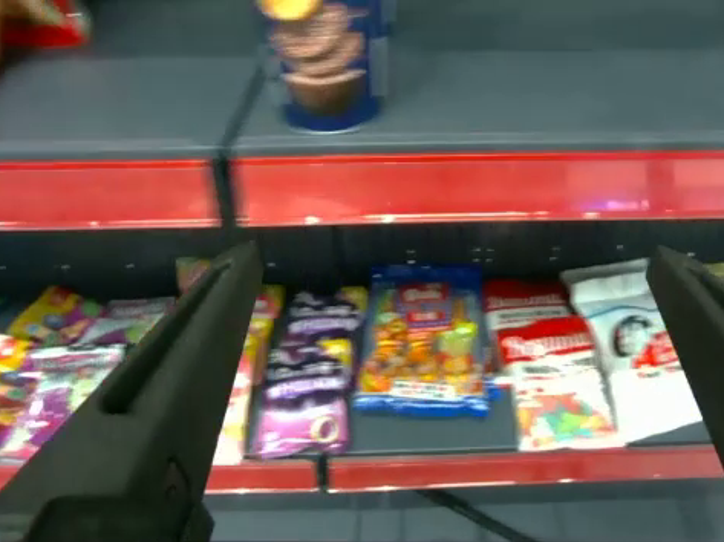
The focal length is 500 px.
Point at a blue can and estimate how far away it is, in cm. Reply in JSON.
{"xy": [326, 32], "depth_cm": 26.2}
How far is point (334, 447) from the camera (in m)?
0.59
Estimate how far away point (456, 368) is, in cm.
63.3
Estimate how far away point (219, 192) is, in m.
0.30
